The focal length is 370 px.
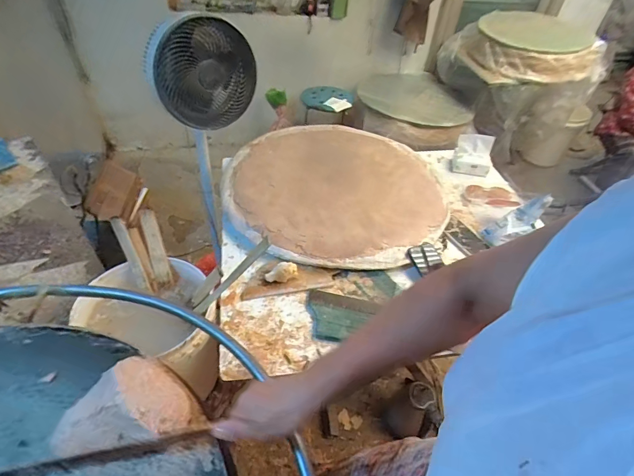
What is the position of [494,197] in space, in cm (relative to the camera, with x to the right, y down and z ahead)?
(52.6, -12.1, 109.9)

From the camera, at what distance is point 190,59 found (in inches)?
38.07

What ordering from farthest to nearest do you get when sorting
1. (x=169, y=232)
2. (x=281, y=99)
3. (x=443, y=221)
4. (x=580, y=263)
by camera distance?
1. (x=281, y=99)
2. (x=169, y=232)
3. (x=443, y=221)
4. (x=580, y=263)

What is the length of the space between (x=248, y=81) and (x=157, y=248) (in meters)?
0.560

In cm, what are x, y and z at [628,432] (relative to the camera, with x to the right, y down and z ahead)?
(16.0, 10.0, 19.2)

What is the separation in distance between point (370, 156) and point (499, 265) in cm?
88.0

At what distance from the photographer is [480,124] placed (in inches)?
84.17

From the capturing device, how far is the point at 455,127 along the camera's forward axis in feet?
6.794

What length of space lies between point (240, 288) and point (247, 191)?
31.2cm

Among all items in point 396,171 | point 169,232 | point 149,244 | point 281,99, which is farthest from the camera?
point 281,99

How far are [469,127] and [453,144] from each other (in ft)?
0.445

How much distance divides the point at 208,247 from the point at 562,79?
212.0 cm

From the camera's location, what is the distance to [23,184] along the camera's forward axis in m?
0.791

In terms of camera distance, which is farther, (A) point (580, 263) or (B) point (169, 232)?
(B) point (169, 232)

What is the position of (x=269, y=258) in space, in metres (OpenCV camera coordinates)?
(-0.120, 0.050, 0.930)

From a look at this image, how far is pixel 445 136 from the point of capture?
6.802ft

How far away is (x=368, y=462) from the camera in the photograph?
648mm

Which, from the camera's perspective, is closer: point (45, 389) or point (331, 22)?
point (45, 389)

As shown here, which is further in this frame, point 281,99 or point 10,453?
point 281,99

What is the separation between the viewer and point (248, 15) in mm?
2266

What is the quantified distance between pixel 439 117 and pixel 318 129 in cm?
96.4

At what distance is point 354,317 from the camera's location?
0.827m

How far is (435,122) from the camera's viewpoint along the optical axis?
201.3 cm
